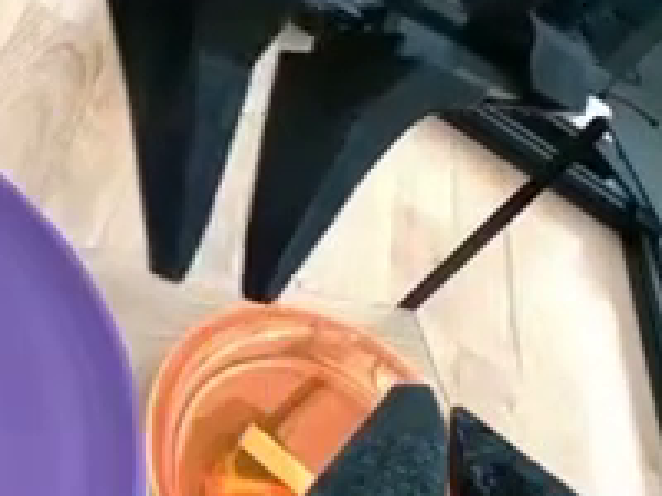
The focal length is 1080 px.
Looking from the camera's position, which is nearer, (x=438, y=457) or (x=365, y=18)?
(x=438, y=457)

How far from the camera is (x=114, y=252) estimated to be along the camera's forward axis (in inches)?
16.03

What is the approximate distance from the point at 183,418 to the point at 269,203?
11.7 cm

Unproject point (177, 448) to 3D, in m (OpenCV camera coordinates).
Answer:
(-0.050, 0.065, 0.351)

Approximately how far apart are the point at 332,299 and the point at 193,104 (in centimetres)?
24.2

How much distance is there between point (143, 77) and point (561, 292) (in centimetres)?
46.1

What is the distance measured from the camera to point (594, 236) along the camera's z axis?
29.35 inches

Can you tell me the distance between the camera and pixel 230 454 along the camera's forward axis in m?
0.371

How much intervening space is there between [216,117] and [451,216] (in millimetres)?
413

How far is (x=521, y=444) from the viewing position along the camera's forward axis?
21.74 inches

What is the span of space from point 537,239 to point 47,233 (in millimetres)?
439

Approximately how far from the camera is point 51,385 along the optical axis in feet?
0.989

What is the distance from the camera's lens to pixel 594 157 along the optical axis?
0.775 meters

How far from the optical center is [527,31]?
0.269 metres

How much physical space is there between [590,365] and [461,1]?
414 millimetres

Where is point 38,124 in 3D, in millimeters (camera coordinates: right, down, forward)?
(-130, -55, 478)

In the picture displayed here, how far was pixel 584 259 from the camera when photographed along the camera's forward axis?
0.712 metres

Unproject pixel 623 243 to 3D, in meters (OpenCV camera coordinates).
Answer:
(0.207, -0.003, 0.763)

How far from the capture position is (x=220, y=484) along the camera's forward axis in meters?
0.362

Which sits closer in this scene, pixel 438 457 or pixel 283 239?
pixel 438 457

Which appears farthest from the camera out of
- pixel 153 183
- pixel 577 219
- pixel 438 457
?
pixel 577 219

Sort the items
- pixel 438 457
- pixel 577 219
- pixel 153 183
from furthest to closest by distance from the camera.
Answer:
1. pixel 577 219
2. pixel 153 183
3. pixel 438 457
